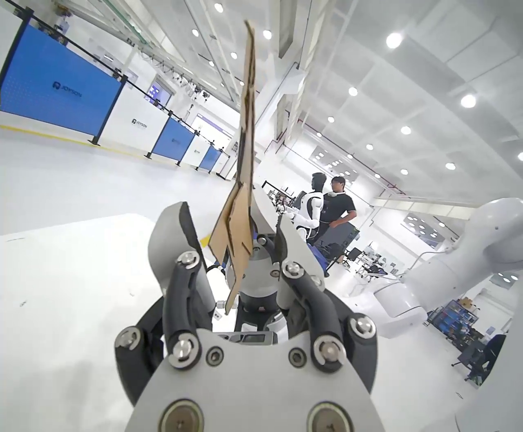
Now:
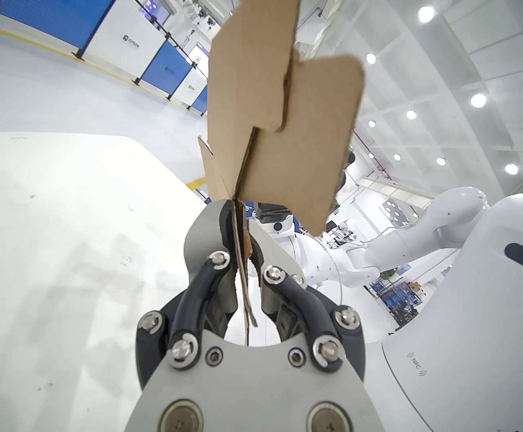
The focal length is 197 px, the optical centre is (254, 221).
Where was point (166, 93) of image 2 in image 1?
[176, 160]
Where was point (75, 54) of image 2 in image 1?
[91, 141]
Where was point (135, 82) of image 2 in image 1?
[147, 156]
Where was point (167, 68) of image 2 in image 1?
[173, 140]
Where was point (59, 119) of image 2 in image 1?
[78, 201]
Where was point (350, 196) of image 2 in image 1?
[367, 219]
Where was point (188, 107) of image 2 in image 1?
[196, 168]
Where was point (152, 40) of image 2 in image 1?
[157, 119]
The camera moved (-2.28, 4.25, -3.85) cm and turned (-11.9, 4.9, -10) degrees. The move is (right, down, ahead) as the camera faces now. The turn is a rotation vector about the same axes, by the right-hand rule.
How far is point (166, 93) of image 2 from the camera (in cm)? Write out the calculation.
Same point in image 1: (176, 160)
Lens distortion: small
Without the rotation = (176, 160) rotated by (11.9, -4.9, 10) degrees = (164, 91)
Disparity in x = 164 - 166 = -2 px, too small to triangulate
Depth ≈ 410.7 cm
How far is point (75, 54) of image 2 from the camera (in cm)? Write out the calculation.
Same point in image 1: (91, 141)
Lens distortion: too large to triangulate
Depth ≈ 227.4 cm
